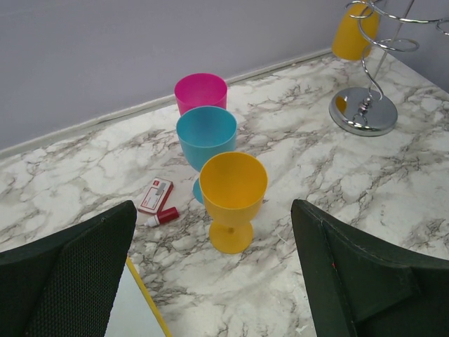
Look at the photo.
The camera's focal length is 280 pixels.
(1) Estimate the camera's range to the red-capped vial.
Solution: Roughly 47 cm.
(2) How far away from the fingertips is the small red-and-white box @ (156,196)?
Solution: About 36 cm.
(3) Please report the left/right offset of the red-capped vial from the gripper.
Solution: 10 cm left, more or less.
